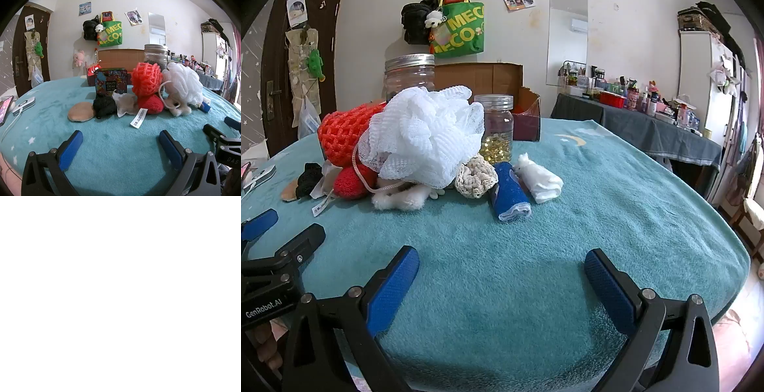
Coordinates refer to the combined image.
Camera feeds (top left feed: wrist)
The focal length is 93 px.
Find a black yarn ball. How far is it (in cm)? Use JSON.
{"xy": [103, 106], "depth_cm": 13.6}
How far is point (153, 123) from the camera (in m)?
0.132
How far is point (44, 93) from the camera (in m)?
0.263
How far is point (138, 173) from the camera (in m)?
0.068
